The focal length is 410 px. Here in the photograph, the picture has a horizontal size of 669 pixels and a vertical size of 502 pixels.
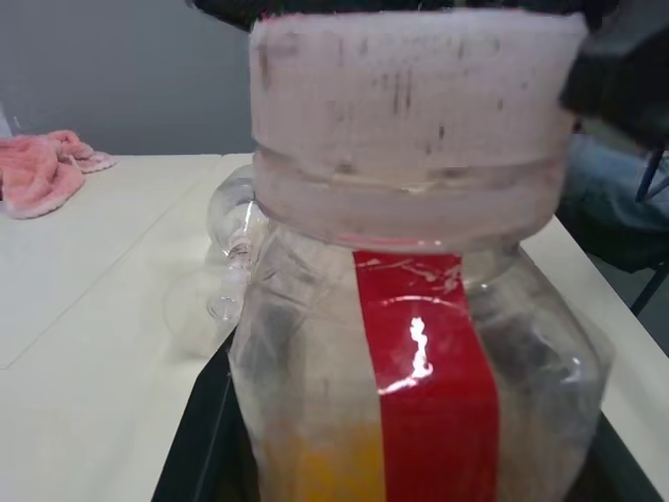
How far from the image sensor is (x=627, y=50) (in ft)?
0.201

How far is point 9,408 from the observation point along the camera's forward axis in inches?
9.25

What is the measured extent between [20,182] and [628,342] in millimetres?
650

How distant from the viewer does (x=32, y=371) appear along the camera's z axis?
258 mm

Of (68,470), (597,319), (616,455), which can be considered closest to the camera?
(616,455)

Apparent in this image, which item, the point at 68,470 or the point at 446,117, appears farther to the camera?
the point at 68,470

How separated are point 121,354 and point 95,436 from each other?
0.200ft

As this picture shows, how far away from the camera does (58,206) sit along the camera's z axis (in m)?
0.484

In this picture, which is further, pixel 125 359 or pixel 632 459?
pixel 125 359

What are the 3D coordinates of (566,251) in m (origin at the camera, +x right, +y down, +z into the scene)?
(0.206, 0.000, 0.377)

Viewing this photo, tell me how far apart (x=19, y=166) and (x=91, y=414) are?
47.1 centimetres

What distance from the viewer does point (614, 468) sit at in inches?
2.37

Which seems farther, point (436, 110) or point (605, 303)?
point (605, 303)

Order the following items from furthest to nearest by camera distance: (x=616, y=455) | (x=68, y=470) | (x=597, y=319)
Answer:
(x=597, y=319) > (x=68, y=470) > (x=616, y=455)

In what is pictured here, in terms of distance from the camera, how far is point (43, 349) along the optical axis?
0.275 metres

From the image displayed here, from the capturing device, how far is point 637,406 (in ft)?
0.742

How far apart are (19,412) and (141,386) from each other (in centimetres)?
6.7

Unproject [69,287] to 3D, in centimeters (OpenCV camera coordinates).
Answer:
(-22.6, 3.0, 34.0)

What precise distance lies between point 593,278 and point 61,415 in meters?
0.383

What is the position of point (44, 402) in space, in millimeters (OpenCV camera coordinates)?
(-174, 89, 239)

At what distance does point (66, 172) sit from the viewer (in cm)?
54.6

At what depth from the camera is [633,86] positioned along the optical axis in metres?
0.062

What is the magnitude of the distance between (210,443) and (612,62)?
8.1 centimetres
